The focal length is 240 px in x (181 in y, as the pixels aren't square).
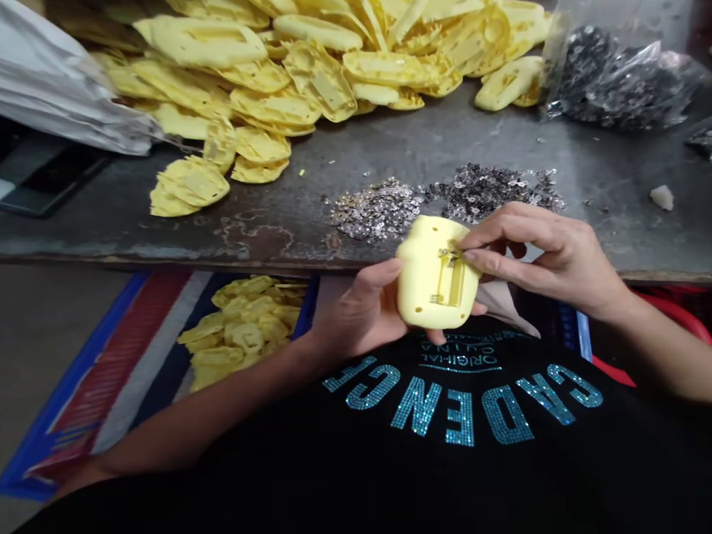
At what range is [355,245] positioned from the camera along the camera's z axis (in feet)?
1.108

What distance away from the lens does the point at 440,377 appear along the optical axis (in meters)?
0.158

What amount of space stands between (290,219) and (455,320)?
31.1cm

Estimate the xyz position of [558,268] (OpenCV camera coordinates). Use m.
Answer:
(0.125, 0.002, 0.121)

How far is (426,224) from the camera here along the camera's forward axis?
0.585 ft

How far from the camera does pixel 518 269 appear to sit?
5.45 inches

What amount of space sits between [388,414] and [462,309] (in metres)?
0.092

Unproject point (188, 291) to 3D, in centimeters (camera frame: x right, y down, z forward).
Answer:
(-49.3, 10.4, 100.6)

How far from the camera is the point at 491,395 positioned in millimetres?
138

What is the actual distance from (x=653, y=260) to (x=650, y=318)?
17.3 centimetres

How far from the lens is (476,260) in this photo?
155 millimetres

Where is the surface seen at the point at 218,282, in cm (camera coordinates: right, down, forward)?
(-43.0, 6.8, 103.6)

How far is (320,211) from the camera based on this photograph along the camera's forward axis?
37.8 centimetres

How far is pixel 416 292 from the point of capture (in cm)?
16.1

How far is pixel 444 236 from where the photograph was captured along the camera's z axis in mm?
174

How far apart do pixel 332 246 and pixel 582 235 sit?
0.292m
